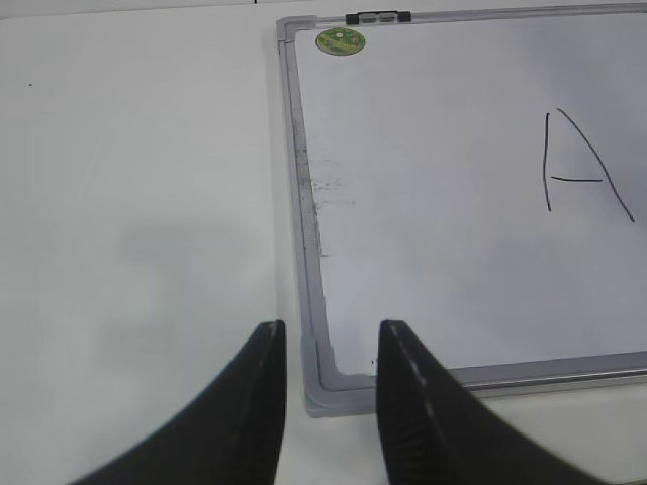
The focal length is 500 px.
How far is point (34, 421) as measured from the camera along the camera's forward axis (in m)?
0.300

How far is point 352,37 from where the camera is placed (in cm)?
55.4

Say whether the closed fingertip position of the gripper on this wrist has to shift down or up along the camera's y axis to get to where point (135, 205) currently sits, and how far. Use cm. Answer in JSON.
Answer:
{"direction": "up", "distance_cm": 5.2}

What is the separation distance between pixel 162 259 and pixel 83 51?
30.8 centimetres

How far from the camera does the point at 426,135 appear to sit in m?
0.453

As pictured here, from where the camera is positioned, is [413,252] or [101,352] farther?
[413,252]

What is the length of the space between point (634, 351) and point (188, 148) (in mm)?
379

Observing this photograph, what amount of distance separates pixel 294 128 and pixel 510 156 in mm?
193

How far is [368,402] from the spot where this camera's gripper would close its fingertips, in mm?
194

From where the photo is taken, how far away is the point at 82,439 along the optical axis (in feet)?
0.967

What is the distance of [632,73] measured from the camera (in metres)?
0.514

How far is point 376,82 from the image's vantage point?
50.4 cm

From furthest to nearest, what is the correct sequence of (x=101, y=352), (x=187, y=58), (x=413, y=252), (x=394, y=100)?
(x=187, y=58) > (x=394, y=100) > (x=413, y=252) > (x=101, y=352)

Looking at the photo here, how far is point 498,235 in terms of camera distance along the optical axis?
38.1 centimetres

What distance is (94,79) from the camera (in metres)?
0.514

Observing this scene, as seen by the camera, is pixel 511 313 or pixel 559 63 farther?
pixel 559 63

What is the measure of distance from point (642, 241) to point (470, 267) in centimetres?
13.6

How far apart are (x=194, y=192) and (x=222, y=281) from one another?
94 millimetres

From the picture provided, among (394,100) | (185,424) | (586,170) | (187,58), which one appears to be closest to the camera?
(185,424)

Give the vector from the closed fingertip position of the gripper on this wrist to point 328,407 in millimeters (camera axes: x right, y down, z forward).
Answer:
(0, 73, 177)

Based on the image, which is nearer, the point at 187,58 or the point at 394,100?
the point at 394,100

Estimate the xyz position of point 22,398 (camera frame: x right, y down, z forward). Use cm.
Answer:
(-18.5, 10.7, 30.9)

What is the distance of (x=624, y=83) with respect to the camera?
0.503 m

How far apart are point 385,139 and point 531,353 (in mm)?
219

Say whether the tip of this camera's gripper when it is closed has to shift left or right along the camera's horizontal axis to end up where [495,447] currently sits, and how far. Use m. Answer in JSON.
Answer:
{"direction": "right", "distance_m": 0.021}

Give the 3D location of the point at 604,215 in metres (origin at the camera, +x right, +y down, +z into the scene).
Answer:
(0.220, -0.008, 0.394)

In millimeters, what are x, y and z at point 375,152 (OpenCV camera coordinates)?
(46, -65, 439)
